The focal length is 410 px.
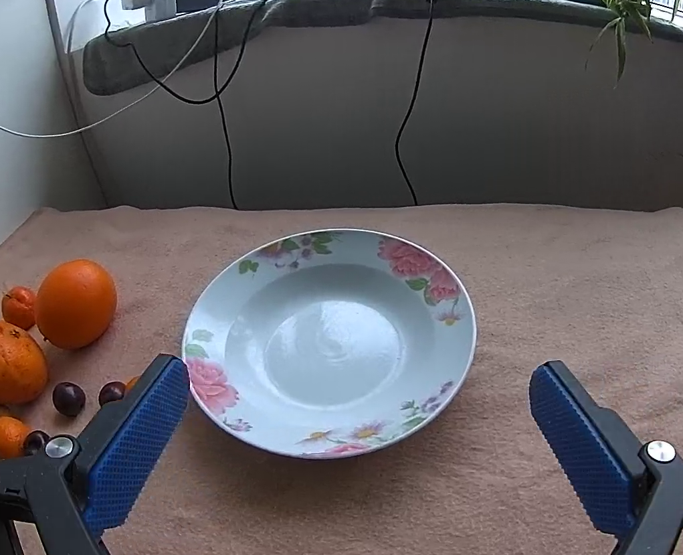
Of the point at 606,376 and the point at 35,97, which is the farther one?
the point at 35,97

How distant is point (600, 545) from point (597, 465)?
0.491 ft

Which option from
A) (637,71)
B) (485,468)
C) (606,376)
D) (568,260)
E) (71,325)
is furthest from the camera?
(637,71)

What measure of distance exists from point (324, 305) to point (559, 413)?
8.62 inches

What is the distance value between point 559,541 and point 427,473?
0.082m

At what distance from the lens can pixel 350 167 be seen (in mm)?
509

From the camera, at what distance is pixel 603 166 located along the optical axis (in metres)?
0.461

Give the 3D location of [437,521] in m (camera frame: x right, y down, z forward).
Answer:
(0.047, 0.124, 0.177)

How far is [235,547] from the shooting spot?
17.4cm

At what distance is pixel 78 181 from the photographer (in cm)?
55.0

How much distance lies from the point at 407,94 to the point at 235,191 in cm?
26.9

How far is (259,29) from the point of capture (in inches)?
15.92

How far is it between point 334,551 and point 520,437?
11.8cm

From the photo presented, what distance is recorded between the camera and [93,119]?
0.517 metres

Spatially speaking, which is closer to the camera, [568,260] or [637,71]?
[568,260]

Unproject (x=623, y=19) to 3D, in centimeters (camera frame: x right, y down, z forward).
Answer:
(27.9, -25.0, 27.5)

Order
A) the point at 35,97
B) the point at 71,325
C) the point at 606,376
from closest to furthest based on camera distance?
the point at 606,376 < the point at 71,325 < the point at 35,97

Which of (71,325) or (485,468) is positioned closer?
(485,468)

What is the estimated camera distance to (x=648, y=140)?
0.425 metres

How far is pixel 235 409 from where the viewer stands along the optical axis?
215 mm

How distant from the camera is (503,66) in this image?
1.324 ft

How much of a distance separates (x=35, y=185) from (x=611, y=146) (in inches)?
31.50

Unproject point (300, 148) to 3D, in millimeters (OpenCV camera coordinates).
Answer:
(-53, -162, 501)
